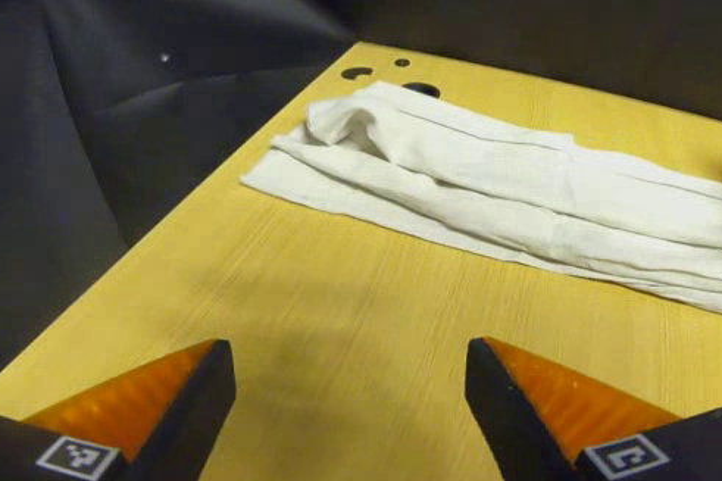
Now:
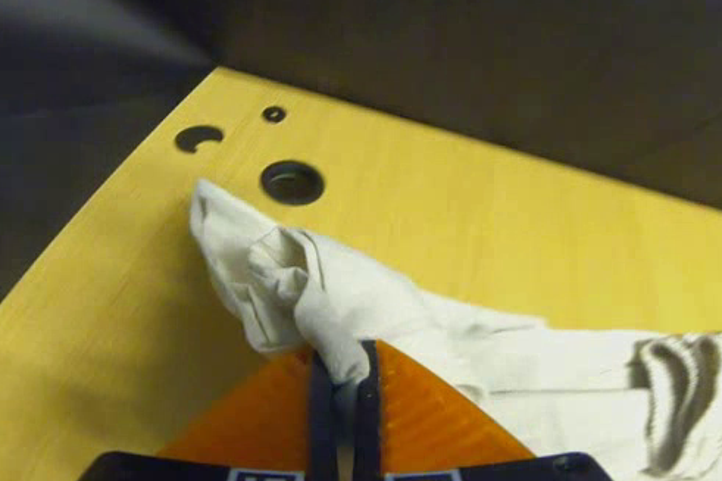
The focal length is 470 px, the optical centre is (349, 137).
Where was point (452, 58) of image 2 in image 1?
[509, 14]
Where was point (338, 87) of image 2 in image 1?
[442, 46]
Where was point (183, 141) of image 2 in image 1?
[345, 75]
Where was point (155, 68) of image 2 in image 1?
[317, 42]
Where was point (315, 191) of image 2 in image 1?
[435, 98]
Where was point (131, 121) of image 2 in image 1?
[300, 78]
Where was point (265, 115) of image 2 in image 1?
[396, 63]
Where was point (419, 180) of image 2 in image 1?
[499, 94]
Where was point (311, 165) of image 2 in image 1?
[430, 84]
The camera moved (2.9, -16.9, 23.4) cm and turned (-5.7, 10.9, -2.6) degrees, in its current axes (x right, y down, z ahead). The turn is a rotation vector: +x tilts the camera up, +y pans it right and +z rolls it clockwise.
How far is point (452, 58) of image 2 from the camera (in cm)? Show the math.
Match in image 1: (509, 14)
Lens distortion: too large to triangulate
Estimated depth ≈ 37.8 cm
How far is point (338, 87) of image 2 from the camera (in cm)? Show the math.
Match in image 1: (442, 46)
Lens distortion: too large to triangulate
Estimated depth ≈ 46.3 cm
